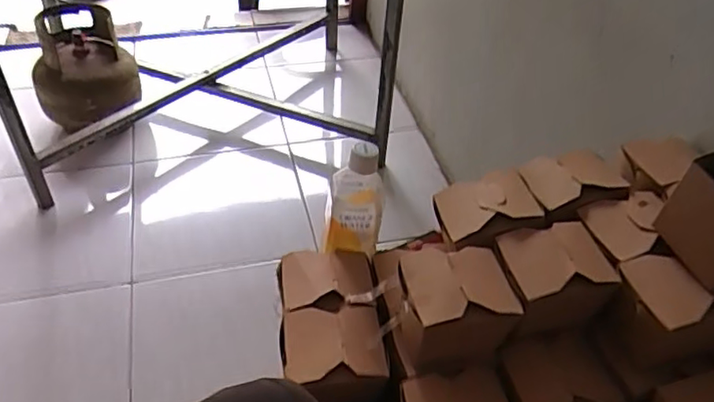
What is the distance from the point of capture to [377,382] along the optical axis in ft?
1.92

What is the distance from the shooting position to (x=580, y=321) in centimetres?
61.3

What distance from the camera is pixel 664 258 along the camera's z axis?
58.3cm

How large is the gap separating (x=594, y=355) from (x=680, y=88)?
1097 mm

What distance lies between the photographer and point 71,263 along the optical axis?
4.408ft

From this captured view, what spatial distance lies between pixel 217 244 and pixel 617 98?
49.51 inches

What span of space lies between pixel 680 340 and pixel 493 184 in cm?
22.8

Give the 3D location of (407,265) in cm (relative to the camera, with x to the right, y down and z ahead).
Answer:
(4.7, 6.0, 56.9)

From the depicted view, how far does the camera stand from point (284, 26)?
6.941ft

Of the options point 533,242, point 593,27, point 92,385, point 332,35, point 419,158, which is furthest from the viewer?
point 332,35

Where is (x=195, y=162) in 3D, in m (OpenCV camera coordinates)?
(-0.448, -0.106, 1.695)

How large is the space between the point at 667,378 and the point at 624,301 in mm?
79

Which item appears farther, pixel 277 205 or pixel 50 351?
pixel 277 205

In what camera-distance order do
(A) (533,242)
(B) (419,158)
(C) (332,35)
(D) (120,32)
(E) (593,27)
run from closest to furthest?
1. (A) (533,242)
2. (E) (593,27)
3. (B) (419,158)
4. (C) (332,35)
5. (D) (120,32)

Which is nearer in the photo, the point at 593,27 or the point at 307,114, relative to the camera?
the point at 593,27

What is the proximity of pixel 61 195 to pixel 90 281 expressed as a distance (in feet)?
1.48

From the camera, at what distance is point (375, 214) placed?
0.67 m

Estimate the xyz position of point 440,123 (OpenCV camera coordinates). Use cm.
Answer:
(22.5, -20.8, 163.7)

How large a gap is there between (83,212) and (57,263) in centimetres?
32.8

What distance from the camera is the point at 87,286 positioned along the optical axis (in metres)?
1.28

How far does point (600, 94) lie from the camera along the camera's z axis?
1.46 metres

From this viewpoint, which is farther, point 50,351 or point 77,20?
point 77,20

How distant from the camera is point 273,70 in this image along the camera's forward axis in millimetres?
1992
